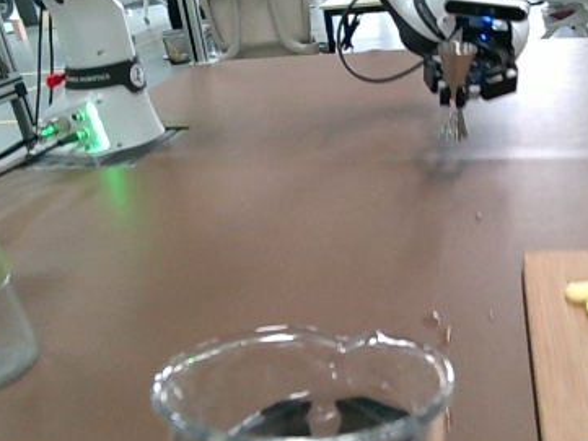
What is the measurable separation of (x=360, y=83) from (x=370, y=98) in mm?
127

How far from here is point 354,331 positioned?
21.79 inches

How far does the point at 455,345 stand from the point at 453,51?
418 mm

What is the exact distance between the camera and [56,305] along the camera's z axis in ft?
2.222

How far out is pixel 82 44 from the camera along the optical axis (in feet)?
3.365

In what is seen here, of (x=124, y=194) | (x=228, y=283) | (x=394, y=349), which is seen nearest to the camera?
(x=394, y=349)

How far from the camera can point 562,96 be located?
1057 mm

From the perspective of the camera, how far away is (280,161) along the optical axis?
95.9 centimetres

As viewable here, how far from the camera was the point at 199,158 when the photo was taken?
3.375ft

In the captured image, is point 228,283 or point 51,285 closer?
point 228,283

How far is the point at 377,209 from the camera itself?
76.3 cm

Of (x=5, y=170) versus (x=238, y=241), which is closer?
(x=238, y=241)

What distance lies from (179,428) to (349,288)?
0.506m

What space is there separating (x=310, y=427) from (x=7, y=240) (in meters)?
0.795

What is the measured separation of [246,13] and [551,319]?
2318 millimetres

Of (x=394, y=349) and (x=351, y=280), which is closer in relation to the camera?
(x=394, y=349)

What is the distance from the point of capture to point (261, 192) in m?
0.865

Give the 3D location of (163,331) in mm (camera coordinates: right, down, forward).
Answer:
(-118, 102, 605)

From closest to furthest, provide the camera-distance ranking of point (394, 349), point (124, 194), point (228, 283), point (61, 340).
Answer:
point (394, 349), point (61, 340), point (228, 283), point (124, 194)

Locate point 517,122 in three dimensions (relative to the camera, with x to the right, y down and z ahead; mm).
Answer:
(356, -156, 969)

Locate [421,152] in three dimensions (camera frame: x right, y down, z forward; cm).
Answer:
(18.9, -10.2, 91.8)

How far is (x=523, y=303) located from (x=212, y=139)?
69.5 cm

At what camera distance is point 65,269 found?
2.449 feet
